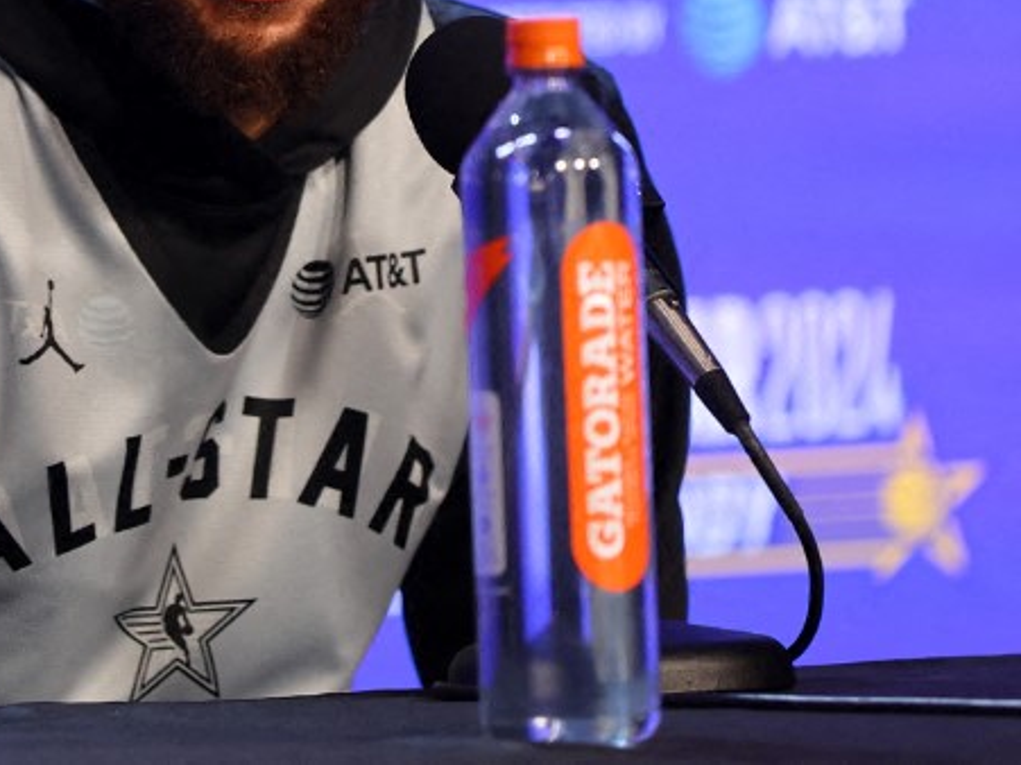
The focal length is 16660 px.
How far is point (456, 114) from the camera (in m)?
6.595
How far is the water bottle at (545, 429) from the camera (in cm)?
642.1
